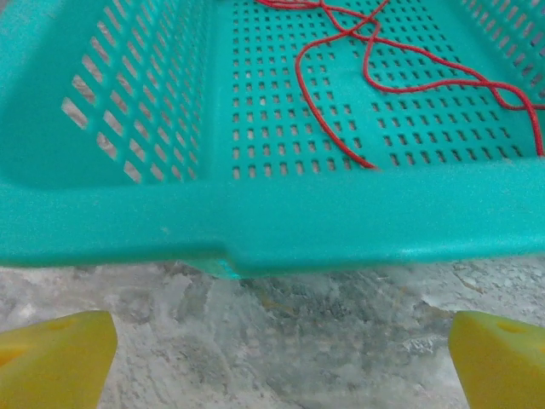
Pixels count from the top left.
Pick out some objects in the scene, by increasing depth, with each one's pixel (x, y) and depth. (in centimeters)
1. teal plastic basket: [131, 130]; 12.3 cm
2. red rope: [367, 31]; 26.5 cm

